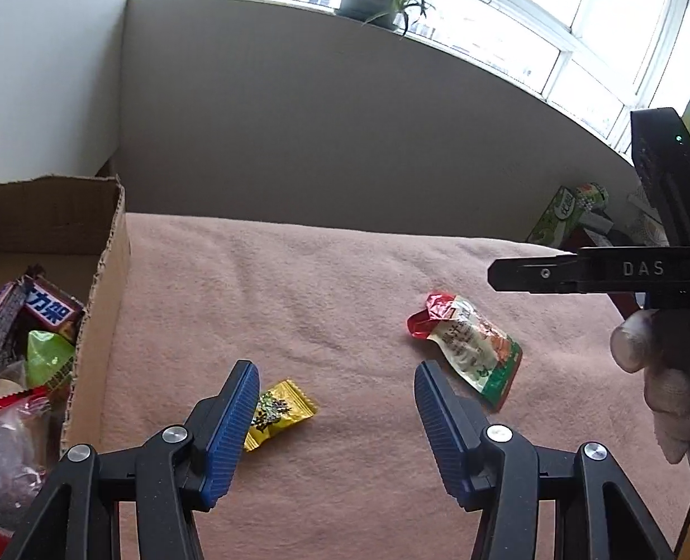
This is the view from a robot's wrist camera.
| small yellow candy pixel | x=282, y=411 |
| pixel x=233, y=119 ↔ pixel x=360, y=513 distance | 64.7 centimeters |
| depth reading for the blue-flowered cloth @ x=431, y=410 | not in frame |
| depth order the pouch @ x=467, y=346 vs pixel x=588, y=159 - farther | pixel x=588, y=159 |
